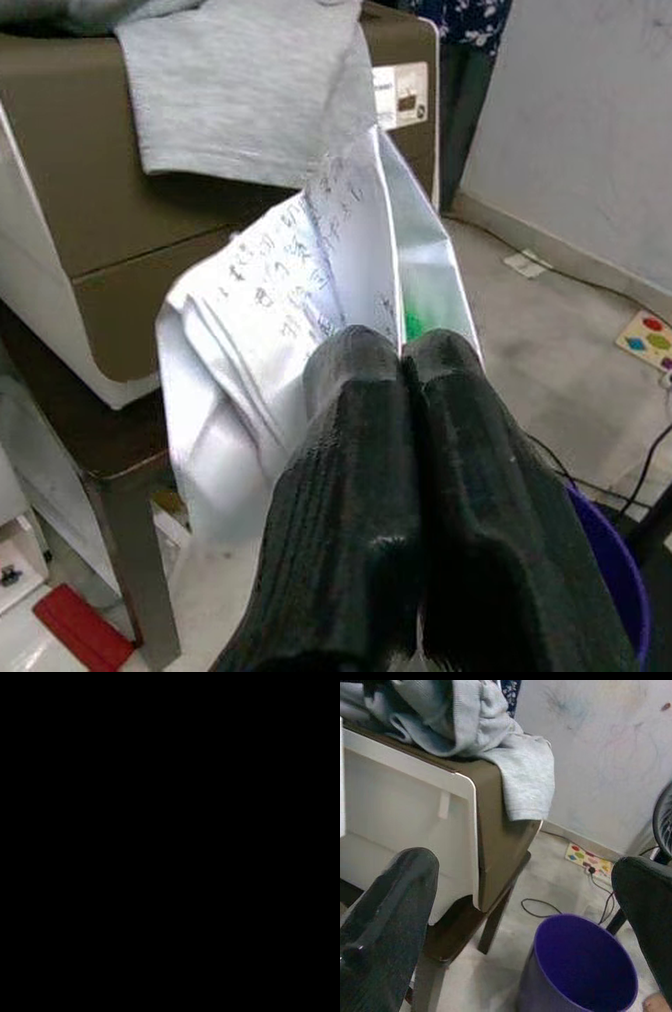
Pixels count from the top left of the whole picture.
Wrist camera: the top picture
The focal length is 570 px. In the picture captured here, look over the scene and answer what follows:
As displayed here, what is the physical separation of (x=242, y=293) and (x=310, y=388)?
31mm

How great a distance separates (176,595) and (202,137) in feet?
2.352

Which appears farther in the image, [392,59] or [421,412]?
[392,59]

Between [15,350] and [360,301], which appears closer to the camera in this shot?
[360,301]

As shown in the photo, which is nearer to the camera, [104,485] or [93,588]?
[104,485]

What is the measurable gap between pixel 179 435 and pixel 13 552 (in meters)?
0.810

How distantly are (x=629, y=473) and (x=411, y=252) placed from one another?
1.097 meters

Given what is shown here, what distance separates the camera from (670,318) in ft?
4.597

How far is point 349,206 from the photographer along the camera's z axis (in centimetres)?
12.2

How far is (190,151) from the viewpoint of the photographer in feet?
1.000

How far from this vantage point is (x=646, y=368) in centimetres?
127.1

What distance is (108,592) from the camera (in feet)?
2.588

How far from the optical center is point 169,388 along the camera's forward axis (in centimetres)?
12.1

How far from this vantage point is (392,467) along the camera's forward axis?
0.061 meters

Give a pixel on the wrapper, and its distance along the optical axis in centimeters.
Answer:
(303,296), 12.8 centimeters

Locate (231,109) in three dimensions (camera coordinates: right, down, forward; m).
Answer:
(-0.059, -0.127, 0.316)

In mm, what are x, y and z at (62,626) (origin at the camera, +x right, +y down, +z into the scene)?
(-356, 378, 743)

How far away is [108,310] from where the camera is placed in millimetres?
344
